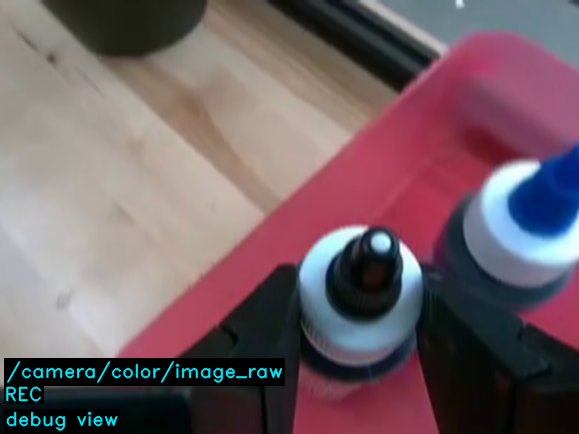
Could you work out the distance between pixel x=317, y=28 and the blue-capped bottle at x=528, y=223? ~7.5 in.
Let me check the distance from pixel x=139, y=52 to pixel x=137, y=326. ~5.9 in.
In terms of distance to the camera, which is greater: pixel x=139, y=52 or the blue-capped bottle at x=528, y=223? Pixel x=139, y=52.
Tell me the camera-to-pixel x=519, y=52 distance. ~6.6 in.
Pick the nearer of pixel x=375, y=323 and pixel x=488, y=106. Pixel x=375, y=323.
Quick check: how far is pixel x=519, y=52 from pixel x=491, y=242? ~3.8 in.
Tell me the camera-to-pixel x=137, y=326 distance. ~7.9 in.
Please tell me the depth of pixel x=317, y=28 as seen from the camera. ~10.2 in.
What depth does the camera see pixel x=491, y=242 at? ~4.3 in.
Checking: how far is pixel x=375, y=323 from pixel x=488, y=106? ~5.5 in.
